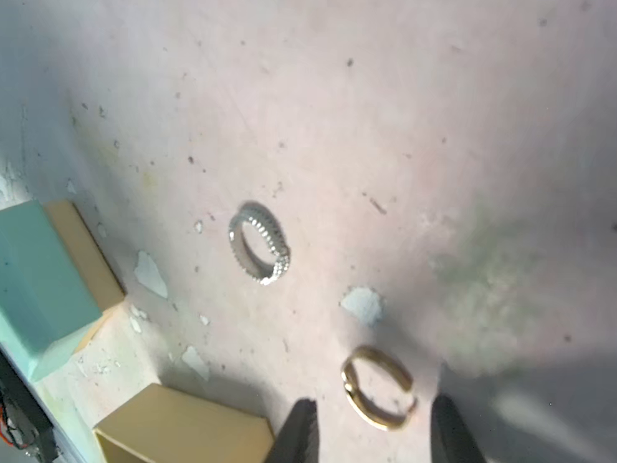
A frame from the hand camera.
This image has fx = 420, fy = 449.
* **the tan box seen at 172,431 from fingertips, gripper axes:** left: 6.9 centimeters, down: 5.6 centimeters, forward: 3.4 centimeters
